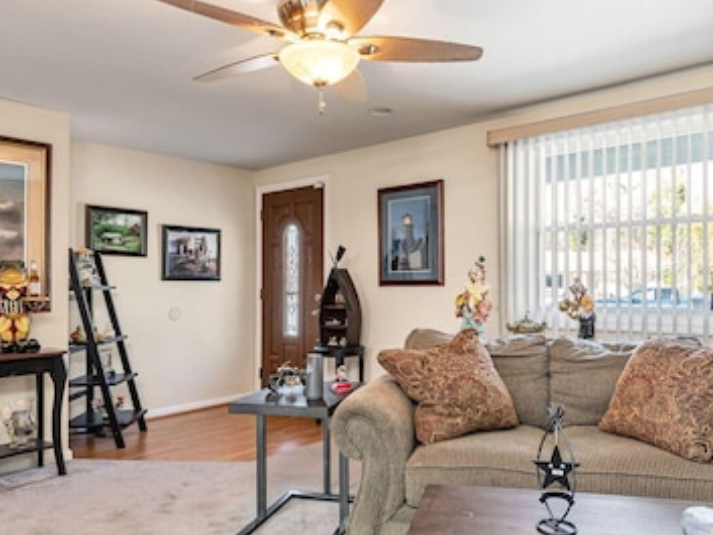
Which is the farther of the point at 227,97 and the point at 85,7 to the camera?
the point at 227,97

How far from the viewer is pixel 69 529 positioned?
2.76 meters

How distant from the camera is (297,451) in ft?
13.4

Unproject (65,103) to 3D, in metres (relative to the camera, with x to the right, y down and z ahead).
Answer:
(-1.92, -1.08, 3.91)

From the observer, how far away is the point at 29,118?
3933mm

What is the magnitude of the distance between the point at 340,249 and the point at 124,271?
1.91 meters

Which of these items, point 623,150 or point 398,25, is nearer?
point 398,25

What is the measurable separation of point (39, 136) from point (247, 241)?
2361 mm

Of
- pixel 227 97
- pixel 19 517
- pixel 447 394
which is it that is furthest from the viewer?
pixel 227 97

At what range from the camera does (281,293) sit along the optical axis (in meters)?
5.76

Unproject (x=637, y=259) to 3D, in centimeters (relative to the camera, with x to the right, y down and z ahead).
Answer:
(172, -5, 334)

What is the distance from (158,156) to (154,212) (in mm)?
522

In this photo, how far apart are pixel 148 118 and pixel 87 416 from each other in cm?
236

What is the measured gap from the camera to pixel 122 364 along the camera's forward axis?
488 cm

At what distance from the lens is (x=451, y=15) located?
2.56m

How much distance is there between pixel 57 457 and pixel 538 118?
3843mm

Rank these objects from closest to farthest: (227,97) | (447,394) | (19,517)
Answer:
(447,394) < (19,517) < (227,97)

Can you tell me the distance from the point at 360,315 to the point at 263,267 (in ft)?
4.99

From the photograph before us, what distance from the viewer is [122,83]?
138 inches

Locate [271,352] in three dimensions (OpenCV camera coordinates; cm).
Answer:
(-85, 88, 584)

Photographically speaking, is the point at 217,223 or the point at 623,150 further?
the point at 217,223

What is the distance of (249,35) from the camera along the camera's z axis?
9.28ft

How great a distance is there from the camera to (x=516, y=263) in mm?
3908
